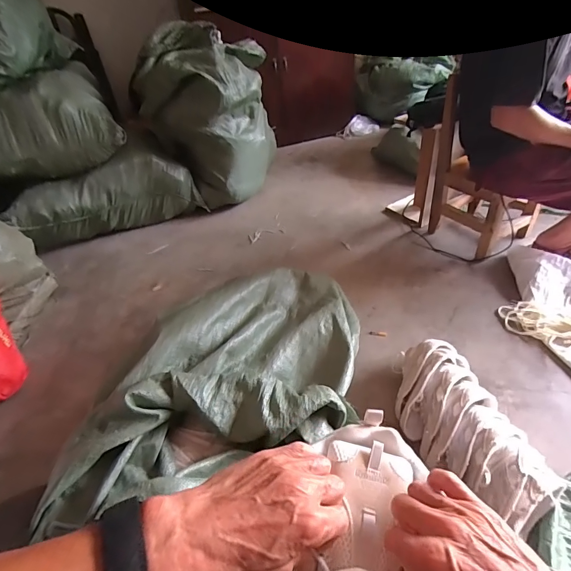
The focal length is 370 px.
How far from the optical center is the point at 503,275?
1.272 m

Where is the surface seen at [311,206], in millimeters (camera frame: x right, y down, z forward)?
(122, -374, 1783)

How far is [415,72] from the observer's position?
2386 mm

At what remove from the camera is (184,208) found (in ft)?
5.790

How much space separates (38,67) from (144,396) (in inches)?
64.06

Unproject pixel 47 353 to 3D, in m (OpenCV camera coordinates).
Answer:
(-0.734, 0.208, 1.154)

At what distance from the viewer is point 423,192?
1.514 metres

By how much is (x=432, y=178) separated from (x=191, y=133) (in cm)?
99.4

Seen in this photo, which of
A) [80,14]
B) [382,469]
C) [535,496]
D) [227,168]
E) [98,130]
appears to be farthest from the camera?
[80,14]

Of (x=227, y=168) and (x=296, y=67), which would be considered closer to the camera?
(x=227, y=168)

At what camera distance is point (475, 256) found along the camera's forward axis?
4.505 feet

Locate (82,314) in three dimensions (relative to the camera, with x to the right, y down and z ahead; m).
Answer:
(-0.702, 0.099, 1.296)

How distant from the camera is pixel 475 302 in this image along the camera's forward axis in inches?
47.62

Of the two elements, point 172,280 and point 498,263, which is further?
point 172,280

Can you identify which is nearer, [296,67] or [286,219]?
[286,219]

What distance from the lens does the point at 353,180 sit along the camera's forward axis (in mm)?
2003

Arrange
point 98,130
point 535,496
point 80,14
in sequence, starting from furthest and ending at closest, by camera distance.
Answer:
point 80,14 > point 98,130 > point 535,496

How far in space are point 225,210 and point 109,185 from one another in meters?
0.528

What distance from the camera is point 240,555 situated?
243 millimetres

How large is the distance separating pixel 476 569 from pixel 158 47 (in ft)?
6.637

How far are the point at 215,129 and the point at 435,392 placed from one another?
4.314 ft

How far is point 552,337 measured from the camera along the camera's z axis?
1.058m

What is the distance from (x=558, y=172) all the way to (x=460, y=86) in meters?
0.392
